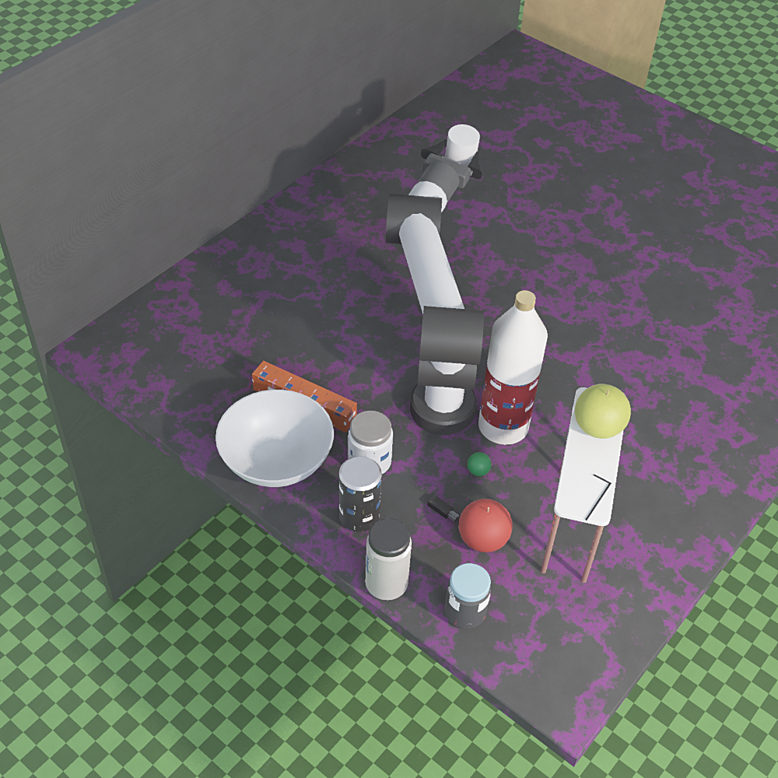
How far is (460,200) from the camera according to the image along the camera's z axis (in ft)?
7.730

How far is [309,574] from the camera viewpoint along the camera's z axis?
2763 mm

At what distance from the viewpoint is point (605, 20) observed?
3.216 m

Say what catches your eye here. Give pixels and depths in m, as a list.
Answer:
- bowl (275, 437): 1.926 m
- can (359, 493): 1.727 m

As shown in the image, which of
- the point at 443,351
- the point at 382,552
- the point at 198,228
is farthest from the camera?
the point at 198,228

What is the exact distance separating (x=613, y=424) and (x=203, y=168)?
946mm

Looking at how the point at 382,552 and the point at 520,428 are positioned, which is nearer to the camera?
the point at 382,552

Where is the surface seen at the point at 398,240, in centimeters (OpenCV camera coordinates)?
(1.7, -26.3, 200.2)

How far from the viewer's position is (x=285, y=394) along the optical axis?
1915 mm

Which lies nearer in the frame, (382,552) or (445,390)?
(382,552)

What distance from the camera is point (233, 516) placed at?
2.865 metres

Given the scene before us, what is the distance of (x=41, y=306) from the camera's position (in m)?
1.968

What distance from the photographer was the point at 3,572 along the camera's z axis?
8.986 feet

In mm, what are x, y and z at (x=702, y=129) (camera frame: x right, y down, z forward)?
(707, -584, 2544)

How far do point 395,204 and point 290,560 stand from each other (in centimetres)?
113.0

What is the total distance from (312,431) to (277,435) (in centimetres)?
6.3

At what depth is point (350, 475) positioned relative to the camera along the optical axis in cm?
173.5

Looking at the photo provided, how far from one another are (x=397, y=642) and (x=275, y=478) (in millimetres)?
923
